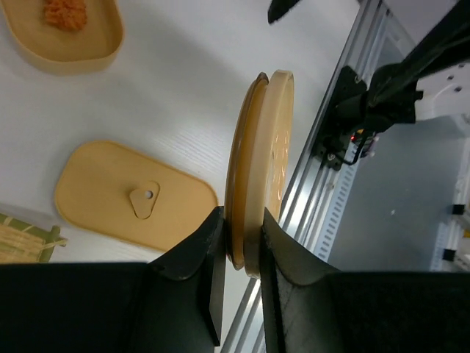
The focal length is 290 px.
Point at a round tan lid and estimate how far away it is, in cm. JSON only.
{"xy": [260, 146], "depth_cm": 11.6}
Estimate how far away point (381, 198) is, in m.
0.592
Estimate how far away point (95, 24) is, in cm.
32.4
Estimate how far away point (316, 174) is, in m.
0.499
